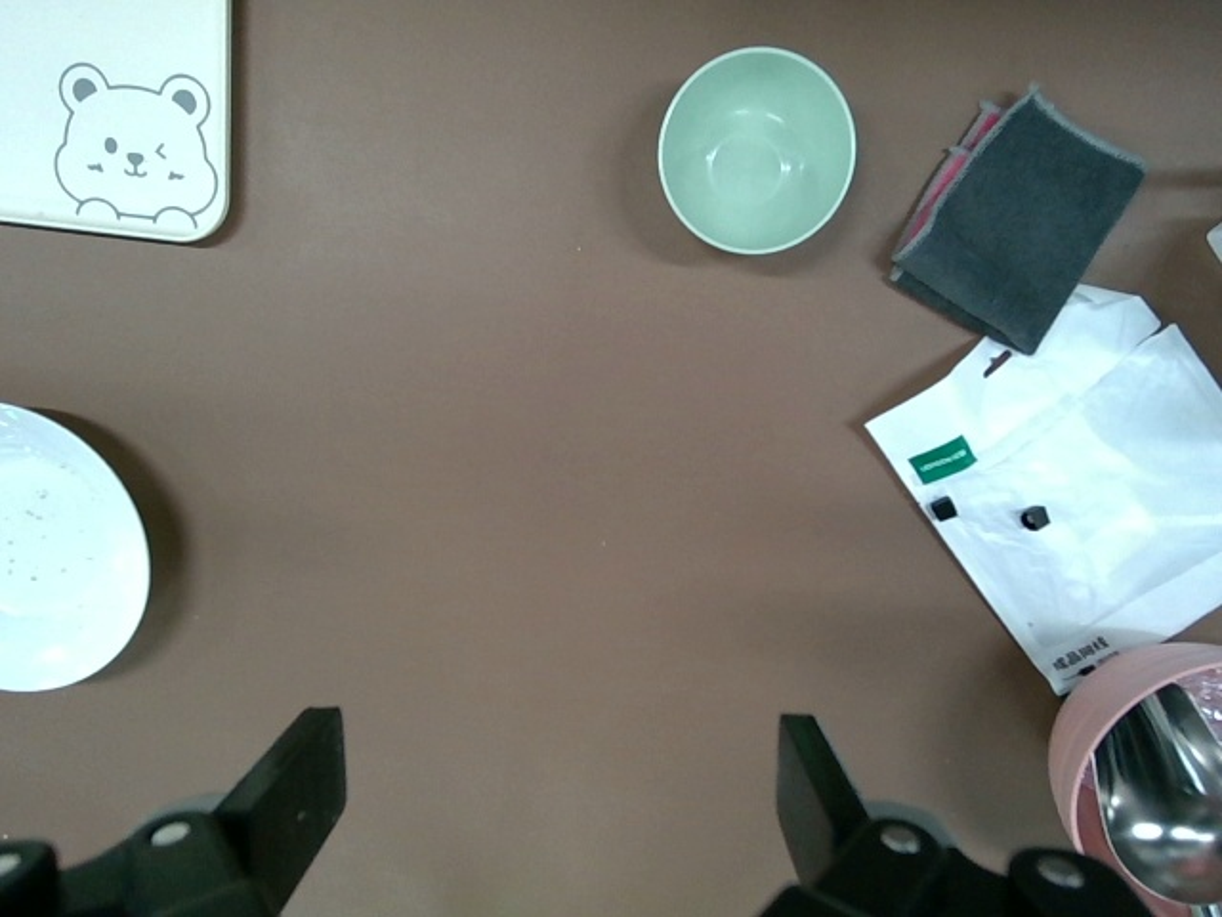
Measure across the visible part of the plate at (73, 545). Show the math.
Actual size ≈ 19.0 cm
Edges: (75, 436), (75, 681)
Size in pixels = 681 − 436 = 245 px
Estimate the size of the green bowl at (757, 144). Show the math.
Actual size ≈ 12.0 cm
Edges: (659, 150), (854, 150)
Size in pixels = 854 − 659 = 195 px
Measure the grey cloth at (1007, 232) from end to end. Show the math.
Actual size ≈ 14.4 cm
Edges: (952, 319), (1076, 126)
Size in pixels = √((1076 − 952)² + (319 − 126)²) = 229 px
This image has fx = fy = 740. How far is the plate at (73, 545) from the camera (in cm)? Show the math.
Depth = focal length × actual size / size in pixels = 740 × 19.0 / 245 = 57.4 cm
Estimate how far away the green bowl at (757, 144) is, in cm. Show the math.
Depth = focal length × actual size / size in pixels = 740 × 12.0 / 195 = 45.5 cm
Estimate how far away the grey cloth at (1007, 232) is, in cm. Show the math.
Depth = focal length × actual size / size in pixels = 740 × 14.4 / 229 = 46.5 cm
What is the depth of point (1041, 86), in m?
0.487
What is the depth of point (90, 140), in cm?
51.6
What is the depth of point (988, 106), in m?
0.490
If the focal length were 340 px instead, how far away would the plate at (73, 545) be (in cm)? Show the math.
Depth = focal length × actual size / size in pixels = 340 × 19.0 / 245 = 26.4 cm
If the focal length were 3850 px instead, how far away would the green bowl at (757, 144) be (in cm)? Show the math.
Depth = focal length × actual size / size in pixels = 3850 × 12.0 / 195 = 236.9 cm
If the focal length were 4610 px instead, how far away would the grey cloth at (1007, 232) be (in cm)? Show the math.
Depth = focal length × actual size / size in pixels = 4610 × 14.4 / 229 = 289.9 cm
